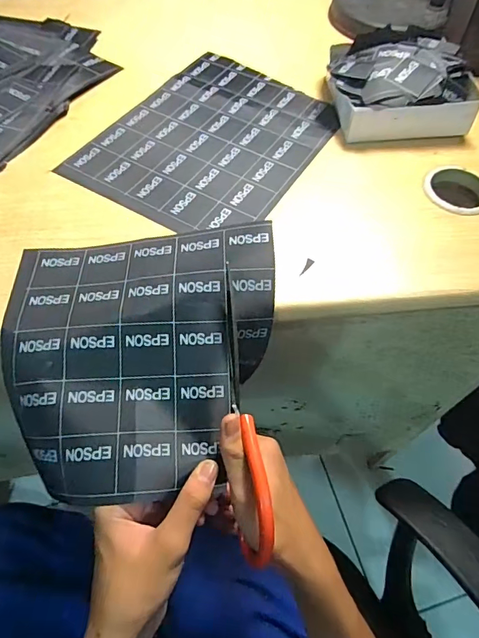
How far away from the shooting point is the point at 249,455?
295mm

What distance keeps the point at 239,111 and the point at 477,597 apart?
53.3 cm

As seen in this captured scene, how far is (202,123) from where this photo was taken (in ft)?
1.55

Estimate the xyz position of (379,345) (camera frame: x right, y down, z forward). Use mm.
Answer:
(155, 30, 480)

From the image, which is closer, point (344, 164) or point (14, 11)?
point (344, 164)

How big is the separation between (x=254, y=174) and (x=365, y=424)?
46.8 cm

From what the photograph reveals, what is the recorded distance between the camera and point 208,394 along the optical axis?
0.32 m

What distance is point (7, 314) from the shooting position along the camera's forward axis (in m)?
0.34

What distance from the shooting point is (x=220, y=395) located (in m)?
0.32

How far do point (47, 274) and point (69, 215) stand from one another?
0.07 m

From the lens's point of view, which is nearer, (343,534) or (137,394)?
(137,394)

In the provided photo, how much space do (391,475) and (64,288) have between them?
2.945 ft

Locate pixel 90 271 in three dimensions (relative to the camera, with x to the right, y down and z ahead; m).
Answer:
(-0.123, -0.040, 0.356)

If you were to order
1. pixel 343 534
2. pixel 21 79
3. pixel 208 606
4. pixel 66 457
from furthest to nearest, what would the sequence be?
pixel 343 534 → pixel 21 79 → pixel 208 606 → pixel 66 457

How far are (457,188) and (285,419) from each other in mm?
413

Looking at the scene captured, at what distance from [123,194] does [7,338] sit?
17.0 centimetres

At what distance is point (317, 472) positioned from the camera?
1.01 m

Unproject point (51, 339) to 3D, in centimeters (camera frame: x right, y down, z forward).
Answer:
(-14.2, 1.5, 32.4)

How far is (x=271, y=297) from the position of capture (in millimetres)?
336

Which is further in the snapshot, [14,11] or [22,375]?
[14,11]

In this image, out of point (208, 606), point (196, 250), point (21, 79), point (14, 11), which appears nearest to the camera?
point (196, 250)

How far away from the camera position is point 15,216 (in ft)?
1.29

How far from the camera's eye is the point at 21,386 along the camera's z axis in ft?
1.04
